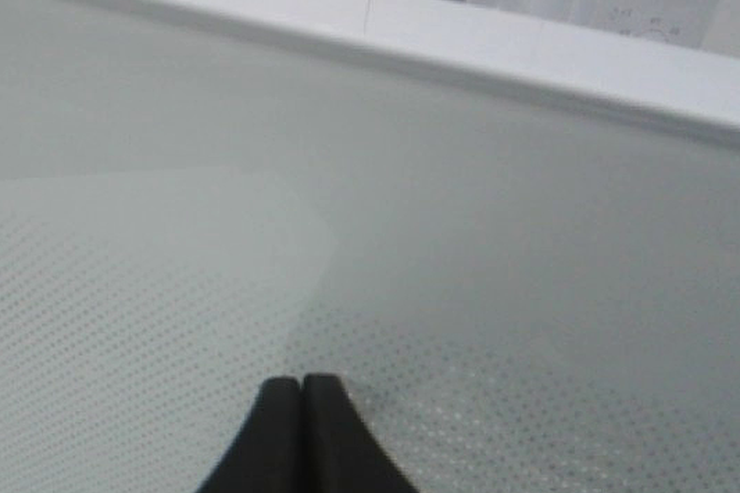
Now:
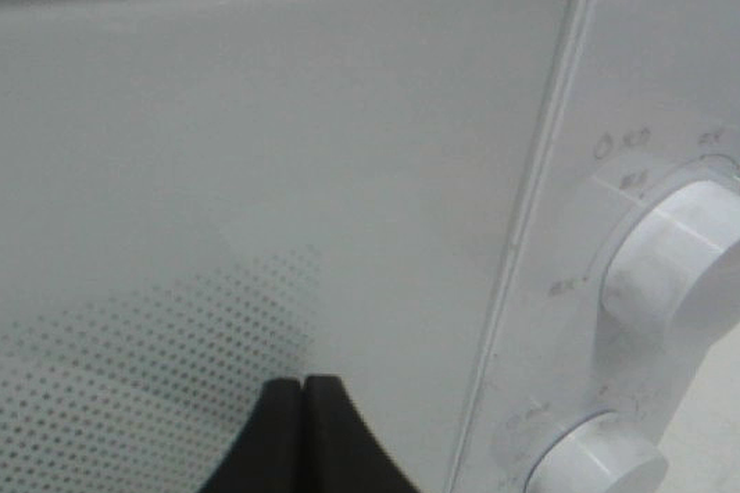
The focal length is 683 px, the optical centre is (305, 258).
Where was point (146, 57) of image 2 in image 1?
out of view
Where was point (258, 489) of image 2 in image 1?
on the gripper
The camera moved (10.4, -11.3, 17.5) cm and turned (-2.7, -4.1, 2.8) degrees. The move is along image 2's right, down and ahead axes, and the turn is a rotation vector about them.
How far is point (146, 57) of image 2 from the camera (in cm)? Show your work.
In image 1: out of view, so can't triangulate
Estimated depth: about 8.6 cm
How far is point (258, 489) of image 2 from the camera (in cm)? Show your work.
In image 1: it moves with the camera, so can't triangulate
Estimated depth: about 8.2 cm
